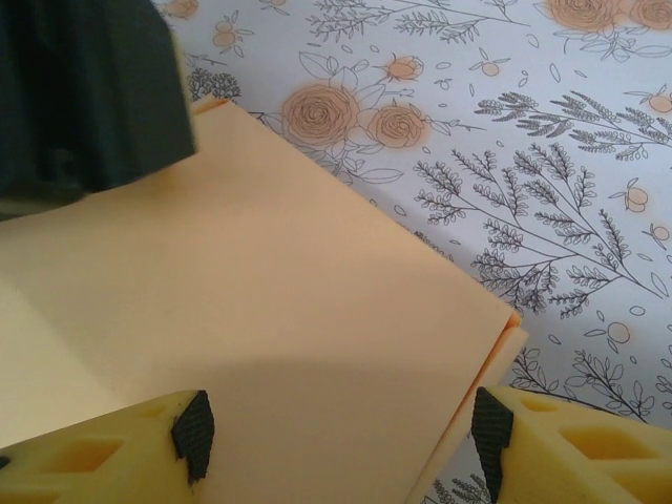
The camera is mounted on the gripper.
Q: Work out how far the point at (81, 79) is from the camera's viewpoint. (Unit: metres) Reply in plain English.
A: The point at (81, 79) is at a depth of 0.081 m.
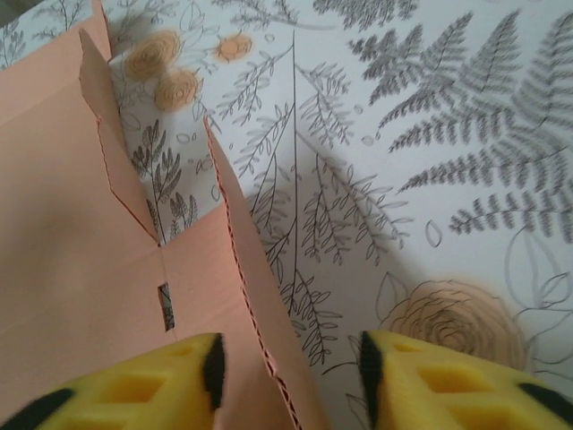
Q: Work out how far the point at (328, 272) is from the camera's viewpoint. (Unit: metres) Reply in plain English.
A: The point at (328, 272) is at a depth of 0.126 m.
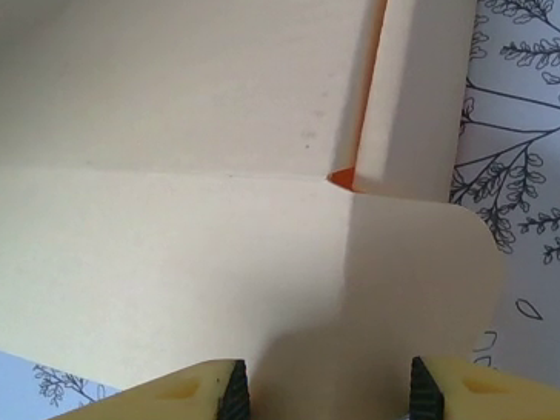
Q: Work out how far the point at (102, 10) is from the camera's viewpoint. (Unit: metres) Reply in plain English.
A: The point at (102, 10) is at a depth of 0.135 m.
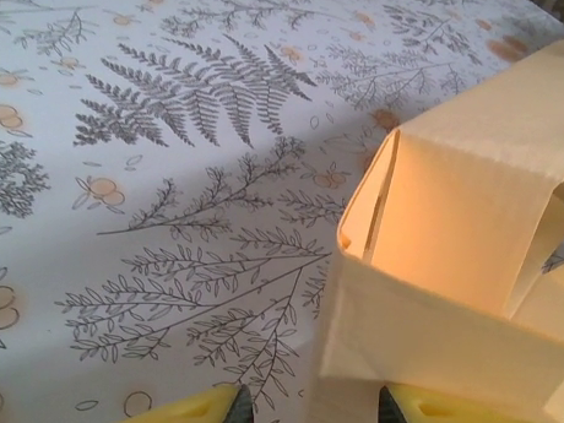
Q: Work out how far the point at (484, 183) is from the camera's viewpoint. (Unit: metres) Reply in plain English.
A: The point at (484, 183) is at a depth of 0.102 m.
